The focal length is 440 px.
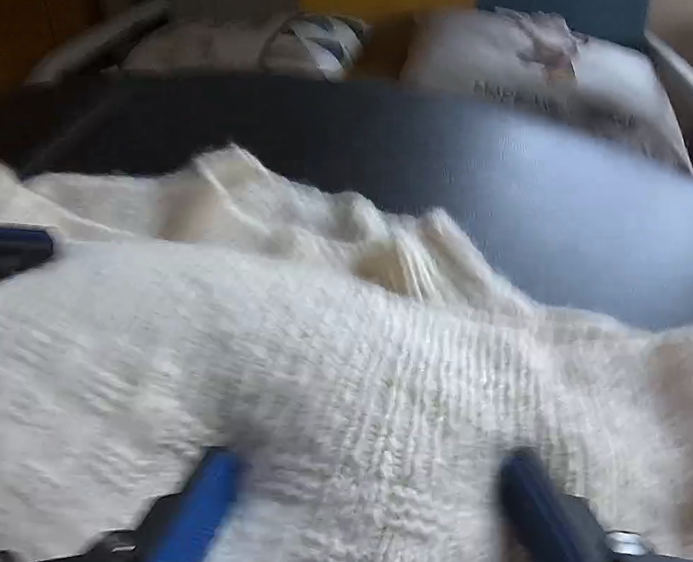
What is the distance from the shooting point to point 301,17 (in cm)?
87.9

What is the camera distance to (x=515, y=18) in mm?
735

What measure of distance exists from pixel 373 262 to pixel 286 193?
0.074 m

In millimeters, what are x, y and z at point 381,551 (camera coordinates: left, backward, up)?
(-8, -93, -66)

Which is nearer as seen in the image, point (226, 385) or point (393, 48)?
point (226, 385)

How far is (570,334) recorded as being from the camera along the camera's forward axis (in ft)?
0.513

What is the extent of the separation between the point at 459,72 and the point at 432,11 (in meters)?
0.244

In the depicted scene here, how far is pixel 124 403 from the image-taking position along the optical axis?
12.3 centimetres

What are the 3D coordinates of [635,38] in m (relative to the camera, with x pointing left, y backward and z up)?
(-0.589, -0.676, 0.545)

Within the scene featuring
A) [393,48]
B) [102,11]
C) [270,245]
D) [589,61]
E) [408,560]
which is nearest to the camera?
[408,560]

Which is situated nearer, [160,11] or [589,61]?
[589,61]

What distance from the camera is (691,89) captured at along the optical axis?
0.542 metres

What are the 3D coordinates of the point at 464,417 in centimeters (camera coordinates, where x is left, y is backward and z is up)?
(-3.5, -12.1, -4.0)

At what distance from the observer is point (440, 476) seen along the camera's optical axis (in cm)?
10.8

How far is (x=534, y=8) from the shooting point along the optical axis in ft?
2.353

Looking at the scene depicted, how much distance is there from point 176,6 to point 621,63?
1055mm

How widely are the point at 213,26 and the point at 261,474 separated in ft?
3.745

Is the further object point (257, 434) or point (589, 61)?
point (589, 61)

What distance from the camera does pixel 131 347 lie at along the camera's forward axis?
0.137 meters

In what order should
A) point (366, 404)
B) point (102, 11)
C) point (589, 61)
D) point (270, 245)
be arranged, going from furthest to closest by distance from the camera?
point (102, 11) → point (589, 61) → point (270, 245) → point (366, 404)

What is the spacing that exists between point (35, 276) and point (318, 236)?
0.132 meters

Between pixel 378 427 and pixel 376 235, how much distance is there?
0.346ft

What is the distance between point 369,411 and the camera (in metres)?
0.119
